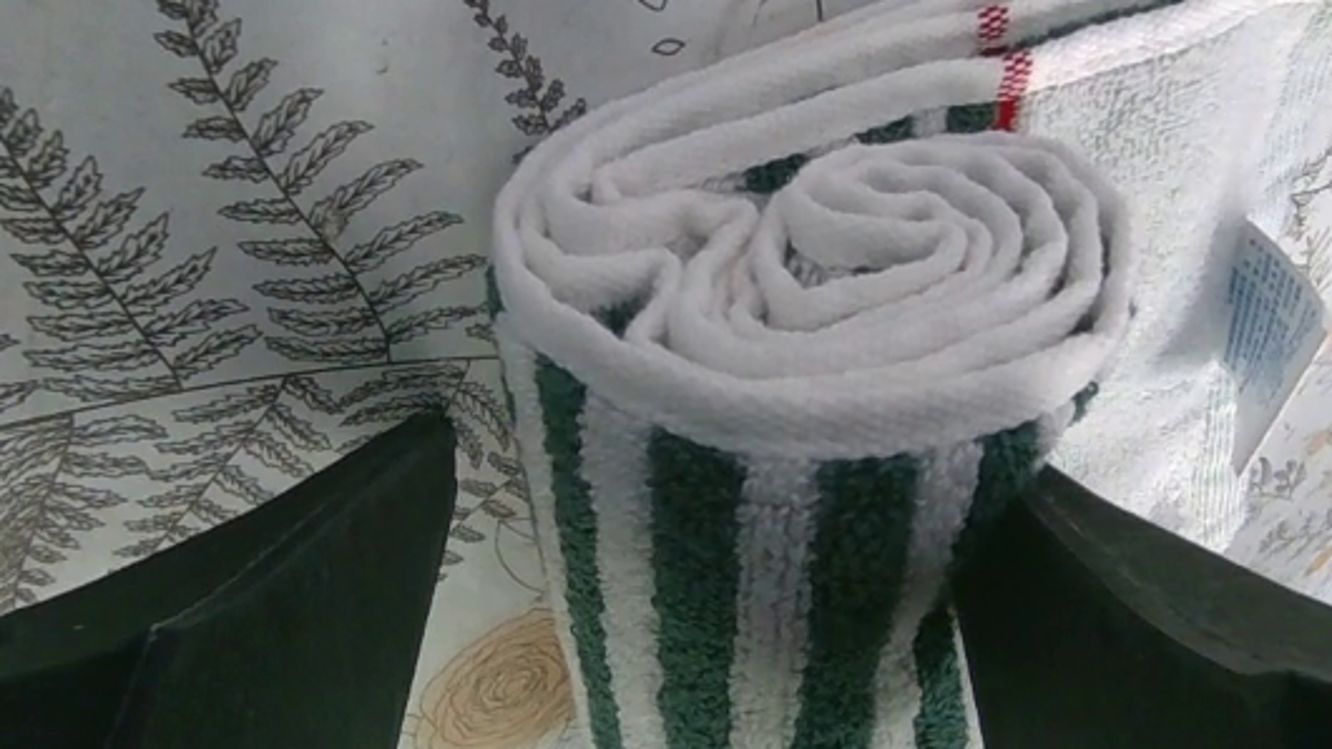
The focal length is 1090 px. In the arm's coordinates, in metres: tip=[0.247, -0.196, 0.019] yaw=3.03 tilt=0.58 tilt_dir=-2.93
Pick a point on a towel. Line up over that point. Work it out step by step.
Towel: pixel (810, 250)
Where the gripper would land: (690, 439)
Error right in the picture: about 0.008 m
Error up in the picture: about 0.038 m
Picture right, in the arm's axes = (cos(yaw), sin(yaw)) = (cos(3.03), sin(3.03)) = (-0.994, 0.111)
Picture up, in the arm's axes = (-sin(yaw), cos(yaw)) = (-0.111, -0.994)
Move = error right * picture right + error up * picture up = 0.008 * (-0.994, 0.111) + 0.038 * (-0.111, -0.994) = (-0.012, -0.037) m
New position = tip + move = (0.247, -0.196) + (-0.012, -0.037) = (0.235, -0.233) m
Distance to move = sqrt((-0.012)^2 + (-0.037)^2) = 0.039 m
Already lined up (within 0.02 m)? 0.039 >= 0.02, so no
